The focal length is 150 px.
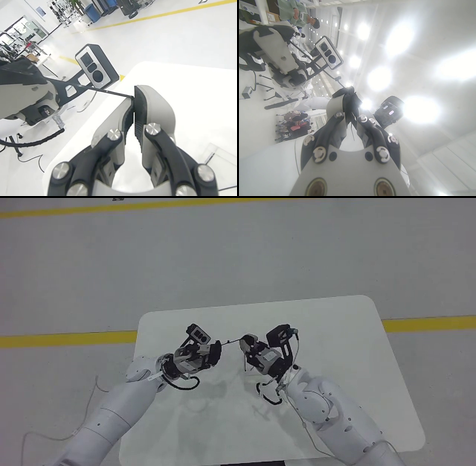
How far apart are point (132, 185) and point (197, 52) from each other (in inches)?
61.47

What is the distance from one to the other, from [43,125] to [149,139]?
2.721 metres

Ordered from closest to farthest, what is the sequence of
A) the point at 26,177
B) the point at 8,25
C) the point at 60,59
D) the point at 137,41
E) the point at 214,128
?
the point at 214,128 → the point at 26,177 → the point at 137,41 → the point at 60,59 → the point at 8,25

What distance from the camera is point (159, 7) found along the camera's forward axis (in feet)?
9.251

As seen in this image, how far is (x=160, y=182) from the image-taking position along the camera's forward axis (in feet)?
0.255

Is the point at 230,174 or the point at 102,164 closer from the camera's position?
the point at 102,164

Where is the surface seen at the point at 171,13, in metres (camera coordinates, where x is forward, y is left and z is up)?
(2.353, -0.929, 1.460)

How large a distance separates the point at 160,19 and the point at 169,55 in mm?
1158

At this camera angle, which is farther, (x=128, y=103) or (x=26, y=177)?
(x=26, y=177)

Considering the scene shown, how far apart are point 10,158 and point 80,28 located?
15.508 ft

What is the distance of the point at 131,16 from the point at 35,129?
3.071m

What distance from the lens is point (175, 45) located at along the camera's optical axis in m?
1.757

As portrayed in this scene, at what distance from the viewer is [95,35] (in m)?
4.172

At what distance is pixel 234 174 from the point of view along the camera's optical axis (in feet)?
0.765

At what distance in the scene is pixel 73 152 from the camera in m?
0.517

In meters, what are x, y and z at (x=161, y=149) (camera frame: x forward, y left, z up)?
(0.075, -0.023, -0.028)

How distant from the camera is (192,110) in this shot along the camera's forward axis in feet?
1.157

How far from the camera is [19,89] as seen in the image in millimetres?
137

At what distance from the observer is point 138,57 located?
6.939 feet

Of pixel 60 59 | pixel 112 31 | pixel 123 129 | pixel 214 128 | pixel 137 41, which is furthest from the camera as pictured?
pixel 60 59

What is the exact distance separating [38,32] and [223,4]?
622.7 cm

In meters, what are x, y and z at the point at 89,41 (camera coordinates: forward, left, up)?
(4.088, 0.768, 1.592)
